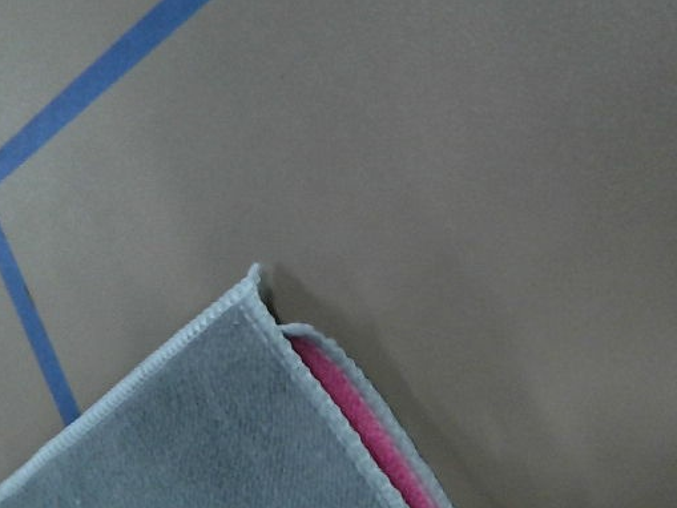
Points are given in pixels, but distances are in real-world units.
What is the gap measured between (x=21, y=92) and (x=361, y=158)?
129 millimetres

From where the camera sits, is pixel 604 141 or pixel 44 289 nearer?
pixel 604 141

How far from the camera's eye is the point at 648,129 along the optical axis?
5.34 inches

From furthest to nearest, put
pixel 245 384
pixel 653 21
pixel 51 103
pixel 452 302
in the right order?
pixel 51 103, pixel 245 384, pixel 452 302, pixel 653 21

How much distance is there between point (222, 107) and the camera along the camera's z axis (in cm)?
18.0

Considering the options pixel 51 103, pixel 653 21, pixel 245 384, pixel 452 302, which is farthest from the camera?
pixel 51 103

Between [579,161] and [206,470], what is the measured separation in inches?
5.45

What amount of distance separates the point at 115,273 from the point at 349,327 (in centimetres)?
8.6

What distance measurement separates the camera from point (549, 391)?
0.15 metres

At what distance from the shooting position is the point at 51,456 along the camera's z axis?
21.9cm

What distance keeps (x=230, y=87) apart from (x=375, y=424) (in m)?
0.10

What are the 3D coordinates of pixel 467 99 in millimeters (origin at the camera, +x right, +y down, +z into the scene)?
(32, -38, 151)

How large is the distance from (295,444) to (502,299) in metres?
0.07

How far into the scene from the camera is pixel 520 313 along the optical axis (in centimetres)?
15.1

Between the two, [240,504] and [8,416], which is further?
[8,416]

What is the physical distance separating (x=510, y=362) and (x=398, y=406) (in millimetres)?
33

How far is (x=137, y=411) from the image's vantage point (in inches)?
7.82

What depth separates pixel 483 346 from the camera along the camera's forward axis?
155 mm

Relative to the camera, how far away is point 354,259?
16.8 cm

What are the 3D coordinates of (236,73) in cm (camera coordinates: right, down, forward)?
(-2.9, -5.2, 17.8)

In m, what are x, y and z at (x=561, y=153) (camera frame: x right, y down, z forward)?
(0.052, -0.023, 0.143)

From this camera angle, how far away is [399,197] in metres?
0.16

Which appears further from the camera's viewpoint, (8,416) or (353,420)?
(8,416)
